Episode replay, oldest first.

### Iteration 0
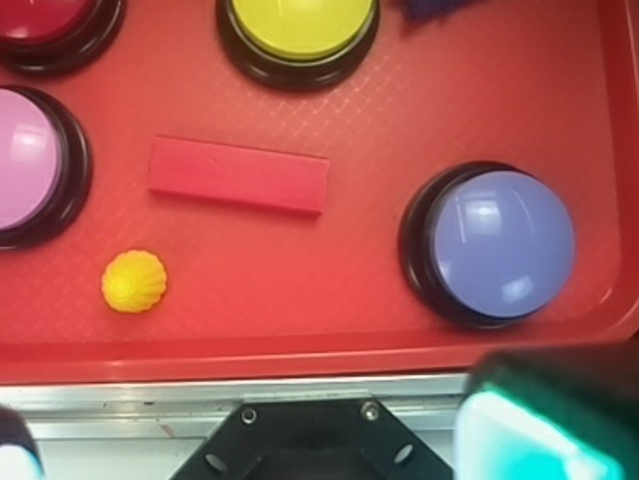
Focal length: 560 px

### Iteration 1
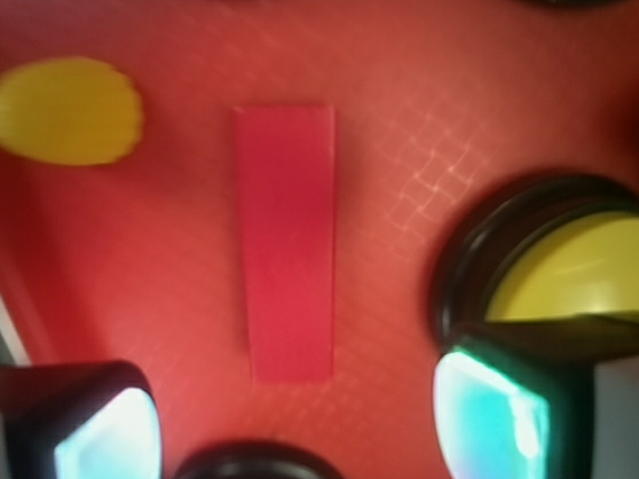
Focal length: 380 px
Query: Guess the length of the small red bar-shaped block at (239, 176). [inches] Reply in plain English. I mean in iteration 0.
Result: 3.6 inches or so.
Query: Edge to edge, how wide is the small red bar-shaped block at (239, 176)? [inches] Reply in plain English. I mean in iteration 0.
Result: Around 1.1 inches, I'd say.
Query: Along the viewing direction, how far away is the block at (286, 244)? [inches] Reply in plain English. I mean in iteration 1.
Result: The block at (286, 244) sits about 4.4 inches away.
